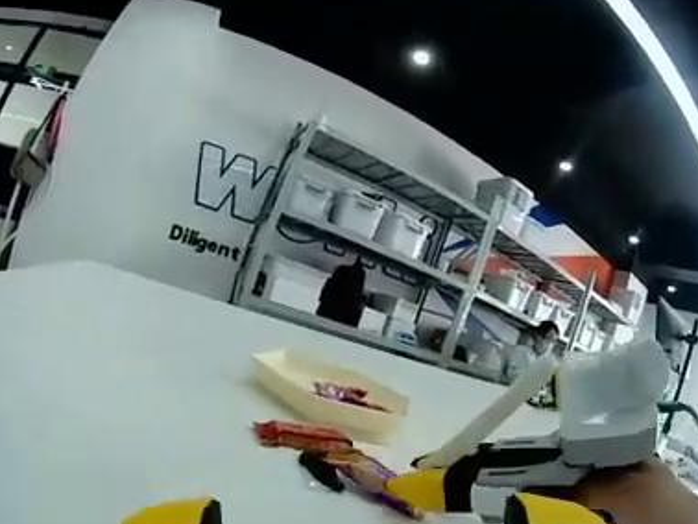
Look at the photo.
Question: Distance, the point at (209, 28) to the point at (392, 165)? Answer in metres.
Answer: 1.8

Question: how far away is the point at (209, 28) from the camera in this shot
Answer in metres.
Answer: 2.4

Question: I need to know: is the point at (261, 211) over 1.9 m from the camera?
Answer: Yep

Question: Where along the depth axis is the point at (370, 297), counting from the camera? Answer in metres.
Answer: 2.9

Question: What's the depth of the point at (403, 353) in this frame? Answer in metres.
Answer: 2.7

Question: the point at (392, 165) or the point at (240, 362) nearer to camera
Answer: point at (240, 362)

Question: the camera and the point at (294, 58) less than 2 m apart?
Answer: Nope

